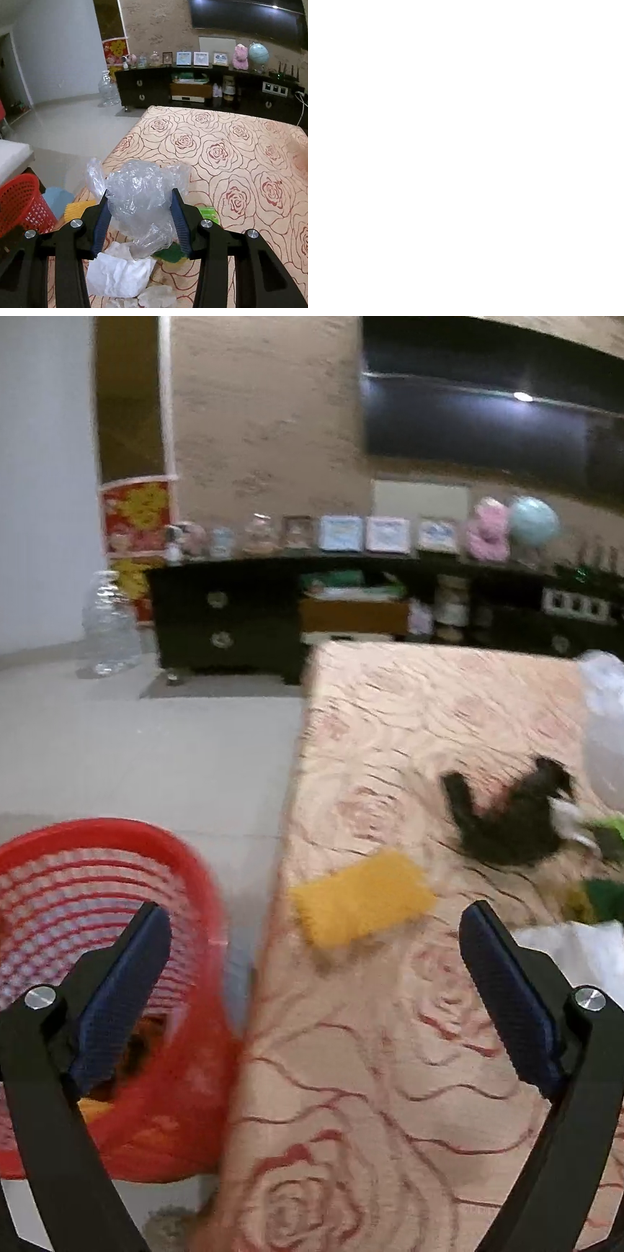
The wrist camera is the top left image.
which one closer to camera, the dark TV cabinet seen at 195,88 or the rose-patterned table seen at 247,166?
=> rose-patterned table
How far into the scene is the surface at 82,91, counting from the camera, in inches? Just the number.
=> 85.3
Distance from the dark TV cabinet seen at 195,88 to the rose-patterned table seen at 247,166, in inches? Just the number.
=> 43.2
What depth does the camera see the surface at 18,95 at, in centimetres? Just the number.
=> 270.7
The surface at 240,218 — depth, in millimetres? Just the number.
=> 237
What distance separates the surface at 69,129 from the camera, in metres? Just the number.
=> 1.511
